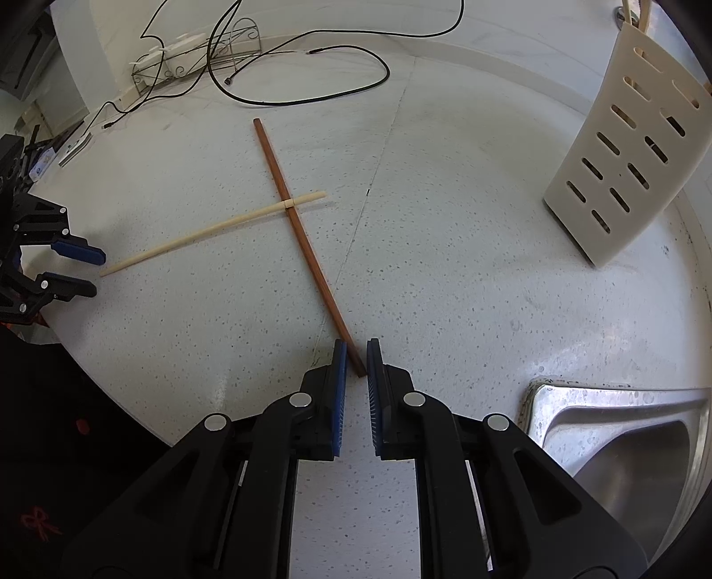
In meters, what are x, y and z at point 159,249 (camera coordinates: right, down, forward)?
(-0.145, -0.024, 0.165)

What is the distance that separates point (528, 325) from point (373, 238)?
0.351ft

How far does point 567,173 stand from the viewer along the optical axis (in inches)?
5.45

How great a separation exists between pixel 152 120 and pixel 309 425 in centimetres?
47.2

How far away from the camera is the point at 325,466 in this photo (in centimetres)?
10.6

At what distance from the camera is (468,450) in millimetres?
65

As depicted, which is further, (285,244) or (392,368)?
(285,244)

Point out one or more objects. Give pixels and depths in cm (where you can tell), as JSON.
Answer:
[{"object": "brown chopstick", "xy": [301, 233], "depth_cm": 16.5}, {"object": "steel sink", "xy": [623, 446]}]

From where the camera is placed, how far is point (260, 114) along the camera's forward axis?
243 millimetres

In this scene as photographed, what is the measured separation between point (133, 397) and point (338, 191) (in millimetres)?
194

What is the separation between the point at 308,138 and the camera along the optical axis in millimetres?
213

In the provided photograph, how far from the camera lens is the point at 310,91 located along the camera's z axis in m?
0.26

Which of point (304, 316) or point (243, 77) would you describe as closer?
point (304, 316)

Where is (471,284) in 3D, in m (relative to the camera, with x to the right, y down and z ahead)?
(0.068, 0.002, 0.147)

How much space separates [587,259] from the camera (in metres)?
0.15

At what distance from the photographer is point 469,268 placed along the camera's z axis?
15.1cm

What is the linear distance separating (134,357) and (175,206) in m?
0.12

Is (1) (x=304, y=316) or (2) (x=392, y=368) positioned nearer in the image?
(2) (x=392, y=368)
